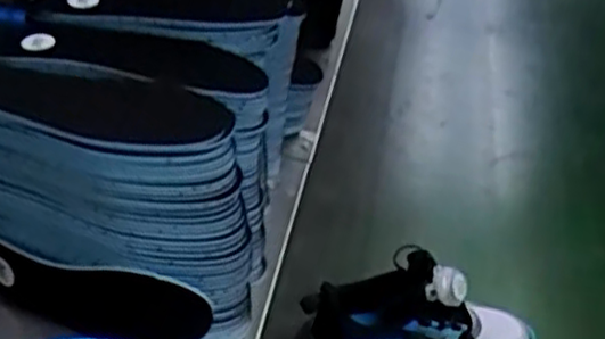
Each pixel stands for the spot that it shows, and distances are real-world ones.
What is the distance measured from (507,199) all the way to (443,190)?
7.4cm

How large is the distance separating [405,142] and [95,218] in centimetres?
50.5

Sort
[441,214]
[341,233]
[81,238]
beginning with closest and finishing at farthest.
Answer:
1. [81,238]
2. [341,233]
3. [441,214]

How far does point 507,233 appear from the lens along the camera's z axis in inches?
35.52

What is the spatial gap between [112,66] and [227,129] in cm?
13.0

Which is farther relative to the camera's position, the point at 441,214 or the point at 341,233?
the point at 441,214

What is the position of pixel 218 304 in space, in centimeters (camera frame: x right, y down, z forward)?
(-6.5, 10.4, 61.6)

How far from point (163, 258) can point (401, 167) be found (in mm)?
439

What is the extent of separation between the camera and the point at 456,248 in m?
0.94

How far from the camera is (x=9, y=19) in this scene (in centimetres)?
136.4

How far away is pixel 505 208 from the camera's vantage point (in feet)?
2.97

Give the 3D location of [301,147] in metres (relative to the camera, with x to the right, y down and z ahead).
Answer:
(-0.001, -0.025, 0.917)

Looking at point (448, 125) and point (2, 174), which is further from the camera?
point (448, 125)

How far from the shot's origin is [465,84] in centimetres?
110.4

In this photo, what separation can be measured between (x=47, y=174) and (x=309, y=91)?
0.38m

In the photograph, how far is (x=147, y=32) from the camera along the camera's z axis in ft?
2.21

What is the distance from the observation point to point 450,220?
946mm

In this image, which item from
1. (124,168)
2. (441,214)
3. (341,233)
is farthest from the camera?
(441,214)

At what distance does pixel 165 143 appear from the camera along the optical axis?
541 mm

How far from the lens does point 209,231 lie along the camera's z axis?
0.59 meters

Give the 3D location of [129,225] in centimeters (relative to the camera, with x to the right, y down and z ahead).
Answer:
(-12.6, 4.1, 57.9)

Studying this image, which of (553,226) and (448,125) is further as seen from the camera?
(448,125)

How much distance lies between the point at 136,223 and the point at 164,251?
31 mm
